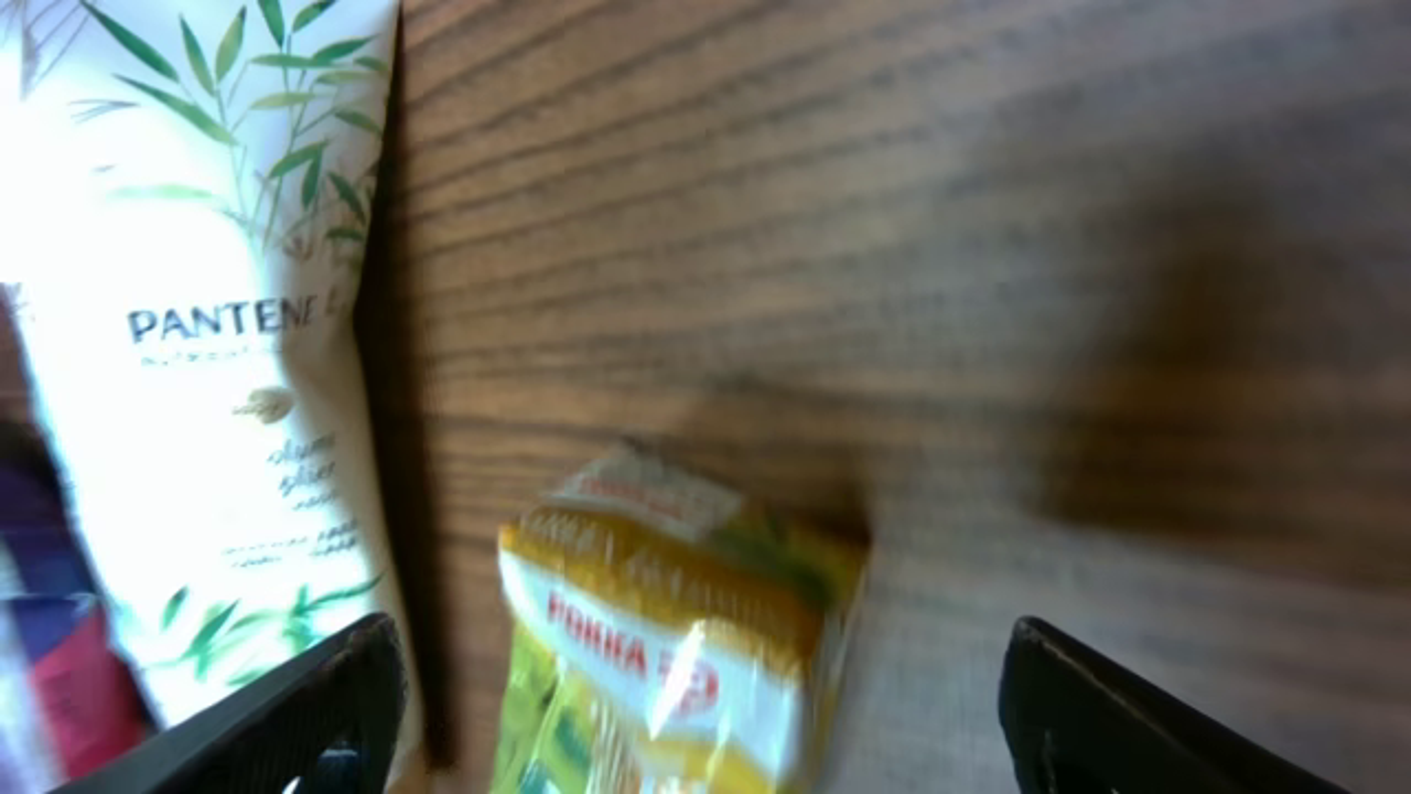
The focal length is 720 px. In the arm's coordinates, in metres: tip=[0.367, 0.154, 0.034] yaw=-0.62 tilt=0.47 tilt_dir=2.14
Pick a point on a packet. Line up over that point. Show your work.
Packet: pixel (684, 594)
Going straight down, the gripper lands at: (718, 628)
Offset right in the picture ≈ -0.007 m
Offset up in the picture ≈ 0.003 m
Picture right, in the arm's axes = (cos(yaw), sin(yaw)) = (cos(-0.62), sin(-0.62)) = (0.814, -0.581)
Picture up, in the arm's axes = (-sin(yaw), cos(yaw)) = (0.581, 0.814)
Move = offset right × picture right + offset up × picture up = -0.007 × (0.814, -0.581) + 0.003 × (0.581, 0.814) = (-0.004, 0.007) m
Target = tip + move = (0.367, 0.154) + (-0.004, 0.007) = (0.363, 0.161) m
Length of the move = √((-0.004)² + 0.007²) = 0.008 m
Lined up to begin with (within 0.02 m)? 0.008 < 0.02, so yes
